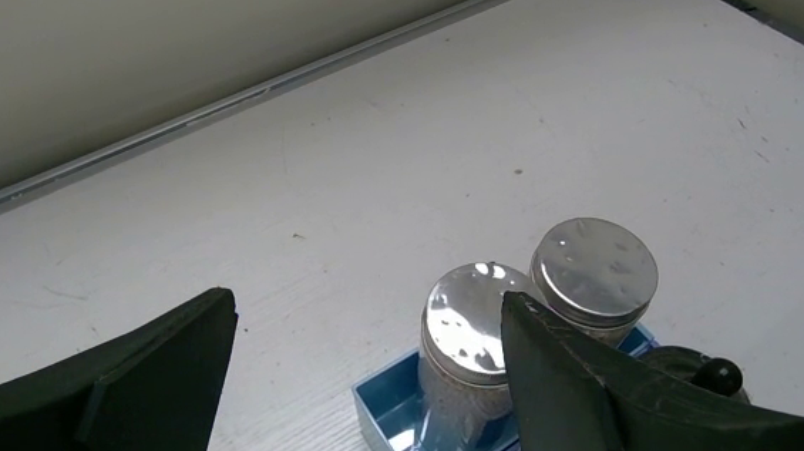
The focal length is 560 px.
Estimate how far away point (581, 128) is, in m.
0.54
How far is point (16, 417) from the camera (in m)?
0.07
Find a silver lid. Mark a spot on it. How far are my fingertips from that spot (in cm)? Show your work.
Where the fingertips would meet: pixel (364, 303), depth ≈ 14.9 cm
Silver lid: pixel (592, 269), depth ≈ 26.6 cm
Ahead = object depth − fingertip depth = 26.6 − 14.9 = 11.7 cm
Right of the fingertips ≈ 10.4 cm
Down from the fingertips ≈ -0.3 cm
Total distance = √(ahead² + right² + down²) = √(11.7² + 10.4² + (-0.3)²) = 15.7 cm
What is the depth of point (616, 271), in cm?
26.5
